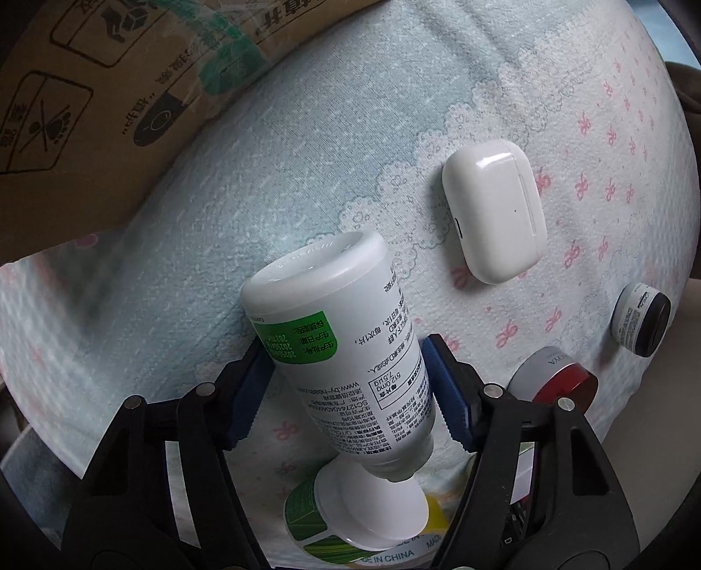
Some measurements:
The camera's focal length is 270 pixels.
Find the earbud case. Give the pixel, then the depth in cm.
(x=493, y=210), 7.5 cm
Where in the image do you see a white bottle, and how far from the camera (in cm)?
(x=346, y=347), 6.4 cm
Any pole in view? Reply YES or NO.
NO
